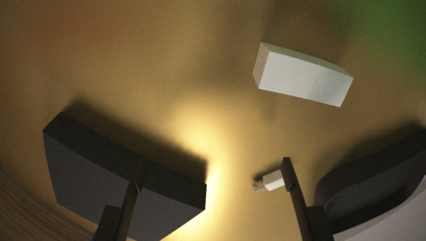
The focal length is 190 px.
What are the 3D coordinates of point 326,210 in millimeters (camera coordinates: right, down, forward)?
(184, 146, 247)

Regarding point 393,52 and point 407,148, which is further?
point 407,148

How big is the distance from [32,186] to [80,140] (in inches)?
13.81

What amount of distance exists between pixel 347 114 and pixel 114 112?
0.213 metres

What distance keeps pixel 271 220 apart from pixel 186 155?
0.190 m

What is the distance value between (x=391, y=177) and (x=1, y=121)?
65.4cm

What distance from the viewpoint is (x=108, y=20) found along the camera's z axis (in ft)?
0.363

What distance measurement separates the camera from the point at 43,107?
15.5 cm

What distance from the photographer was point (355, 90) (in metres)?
0.134

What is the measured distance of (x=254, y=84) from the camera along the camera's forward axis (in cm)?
13.8

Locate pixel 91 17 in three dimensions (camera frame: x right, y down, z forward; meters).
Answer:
(-0.091, -0.077, 0.108)

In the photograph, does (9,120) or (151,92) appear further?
(9,120)

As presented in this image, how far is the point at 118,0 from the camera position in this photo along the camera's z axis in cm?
10.2

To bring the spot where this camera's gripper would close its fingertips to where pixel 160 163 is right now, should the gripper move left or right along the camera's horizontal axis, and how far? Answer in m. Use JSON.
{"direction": "left", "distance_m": 0.055}

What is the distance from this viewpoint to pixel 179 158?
185 mm

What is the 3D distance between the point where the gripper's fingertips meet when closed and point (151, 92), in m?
0.073

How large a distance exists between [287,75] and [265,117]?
0.175 ft

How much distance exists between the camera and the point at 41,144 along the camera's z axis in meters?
0.191

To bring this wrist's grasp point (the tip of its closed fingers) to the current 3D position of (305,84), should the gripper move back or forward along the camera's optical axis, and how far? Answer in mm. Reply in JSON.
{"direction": "back", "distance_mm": 31}

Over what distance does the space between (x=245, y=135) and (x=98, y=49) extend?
0.143 m

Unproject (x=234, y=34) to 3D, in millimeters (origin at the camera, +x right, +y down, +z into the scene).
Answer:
(14, -57, 117)

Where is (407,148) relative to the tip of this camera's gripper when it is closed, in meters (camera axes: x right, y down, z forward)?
(0.250, 0.003, 0.012)

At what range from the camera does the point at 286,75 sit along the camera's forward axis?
0.106m

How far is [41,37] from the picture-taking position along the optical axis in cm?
11.1
